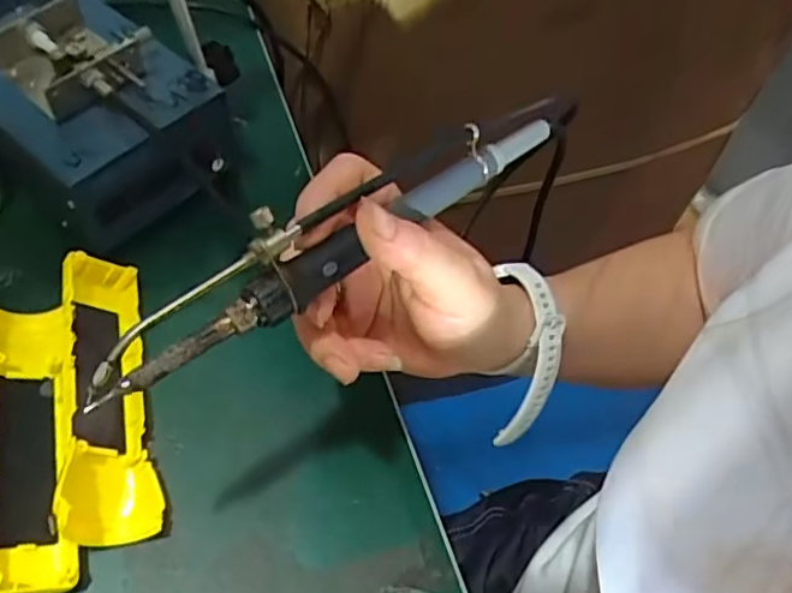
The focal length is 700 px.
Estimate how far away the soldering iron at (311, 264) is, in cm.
27.0
